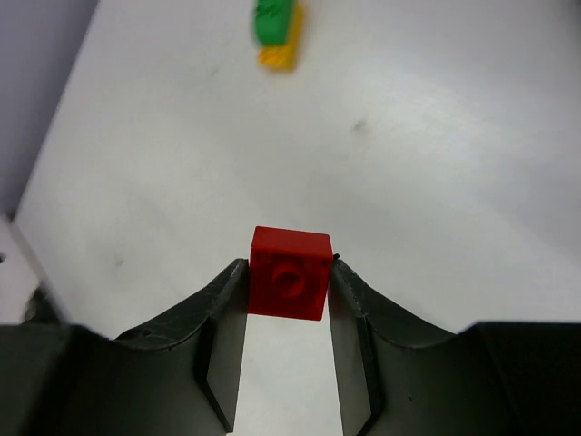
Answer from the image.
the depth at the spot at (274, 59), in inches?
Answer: Maybe 13 inches.
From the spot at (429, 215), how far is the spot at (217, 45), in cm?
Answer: About 30 centimeters, straight-line.
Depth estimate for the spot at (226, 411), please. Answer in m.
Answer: The spot at (226, 411) sits about 0.10 meters away.
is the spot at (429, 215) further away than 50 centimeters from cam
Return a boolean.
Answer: false
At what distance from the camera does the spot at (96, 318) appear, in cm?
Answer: Roughly 49 centimeters.
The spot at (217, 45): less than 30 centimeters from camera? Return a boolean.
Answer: false
